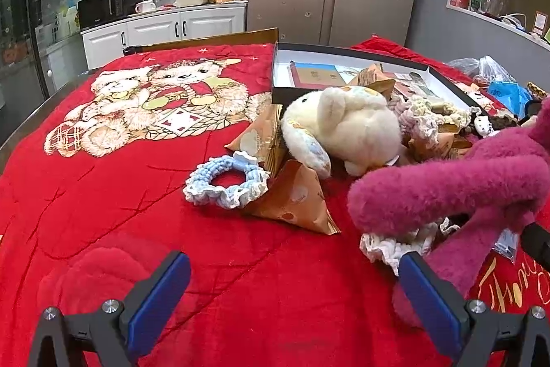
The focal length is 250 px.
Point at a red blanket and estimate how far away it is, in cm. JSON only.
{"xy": [283, 328], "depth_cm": 11.6}
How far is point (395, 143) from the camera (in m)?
0.173
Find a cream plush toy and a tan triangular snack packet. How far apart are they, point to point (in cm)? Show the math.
Cream plush toy: at (350, 124), depth ≈ 16.8 cm
Tan triangular snack packet: at (293, 200), depth ≈ 15.4 cm
Difference in the image plane ≈ 6.4 cm
Depth difference = 16.8 − 15.4 = 1.4 cm
Distance = √(difference in the image plane² + depth difference²) = √(6.4² + 1.4²) = 6.6 cm
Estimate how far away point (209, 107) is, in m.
0.281
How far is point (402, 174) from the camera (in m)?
0.118
